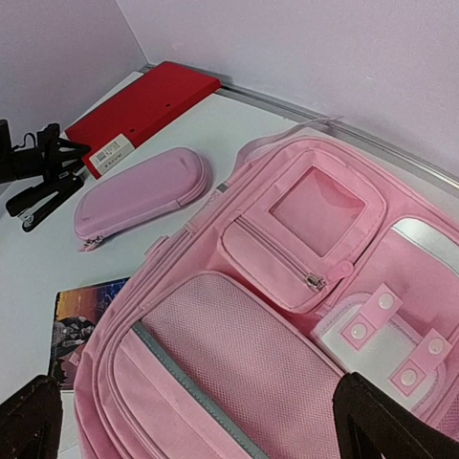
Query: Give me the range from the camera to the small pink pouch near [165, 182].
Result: Approximately 47.1 cm.
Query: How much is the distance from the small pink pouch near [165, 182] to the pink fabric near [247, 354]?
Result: Approximately 28.8 cm.
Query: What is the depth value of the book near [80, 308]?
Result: Approximately 42.3 cm.
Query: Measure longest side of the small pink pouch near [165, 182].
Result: Approximately 22.4 cm.
